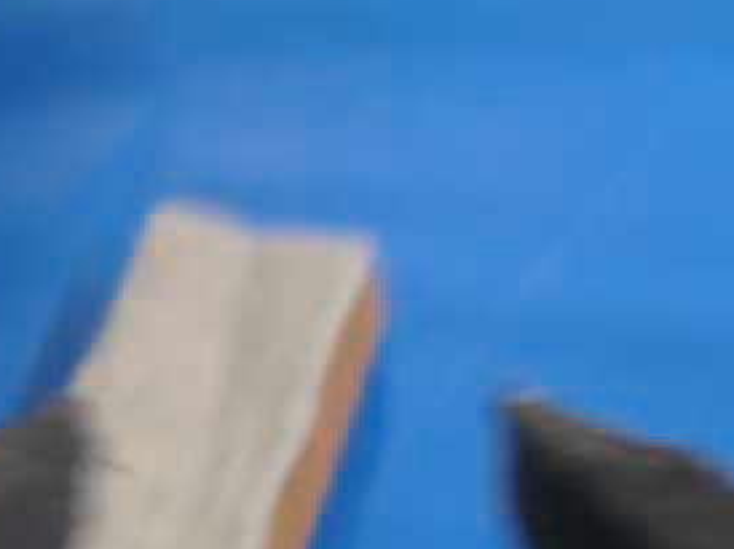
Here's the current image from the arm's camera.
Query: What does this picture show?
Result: A blurry close-up of a pale, block-like object with an orange-brown side on a blue surface, with dark gripper tips at the lower left and lower right.
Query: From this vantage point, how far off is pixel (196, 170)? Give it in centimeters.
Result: The camera is 46.4 centimetres from pixel (196, 170).
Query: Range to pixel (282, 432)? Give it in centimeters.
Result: It's about 34.8 centimetres away.
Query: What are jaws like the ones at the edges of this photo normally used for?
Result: Gripping and holding objects
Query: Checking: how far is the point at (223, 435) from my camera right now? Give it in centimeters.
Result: 34.8 centimetres, roughly.
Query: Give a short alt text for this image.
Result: Pale block-like object on blue, near dark gripper tips
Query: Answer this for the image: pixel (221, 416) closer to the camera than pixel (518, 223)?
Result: Yes
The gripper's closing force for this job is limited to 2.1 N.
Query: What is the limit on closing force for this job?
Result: 2.1 N
